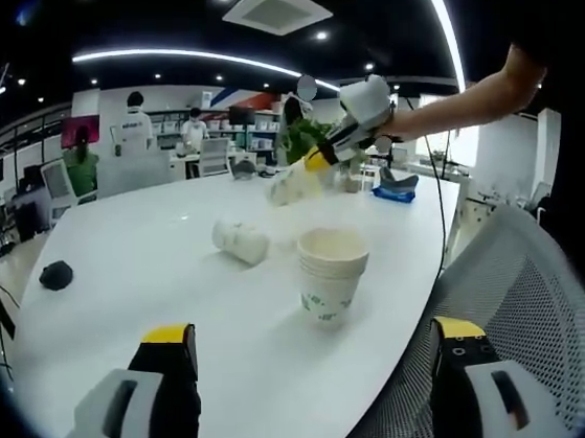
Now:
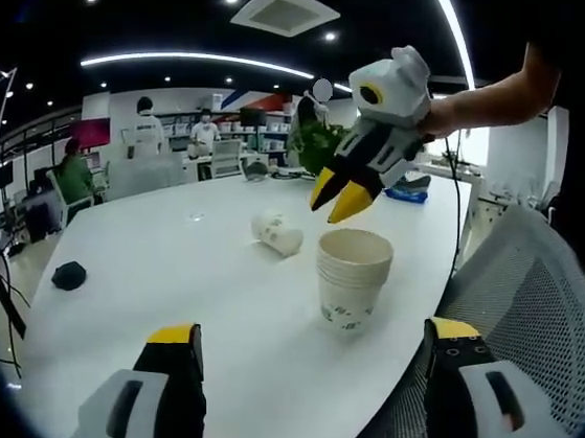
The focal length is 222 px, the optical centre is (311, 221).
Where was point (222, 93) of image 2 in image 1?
[211, 91]
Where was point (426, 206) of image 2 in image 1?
[413, 205]
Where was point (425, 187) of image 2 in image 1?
[412, 187]
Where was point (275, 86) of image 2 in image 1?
[265, 84]
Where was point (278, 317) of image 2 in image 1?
[263, 314]
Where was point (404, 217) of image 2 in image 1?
[391, 216]
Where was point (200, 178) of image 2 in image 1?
[188, 176]
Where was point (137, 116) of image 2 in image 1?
[126, 113]
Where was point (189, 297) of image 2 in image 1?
[174, 295]
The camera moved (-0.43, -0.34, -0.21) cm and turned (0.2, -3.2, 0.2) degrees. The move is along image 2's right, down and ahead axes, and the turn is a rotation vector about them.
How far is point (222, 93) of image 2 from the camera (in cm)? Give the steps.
Match in image 1: (211, 91)
Lens distortion: too large to triangulate
Depth by eye ≈ 471.7 cm
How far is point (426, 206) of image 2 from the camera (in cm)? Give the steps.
Match in image 1: (413, 205)
Lens distortion: too large to triangulate
Depth by eye ≈ 75.6 cm
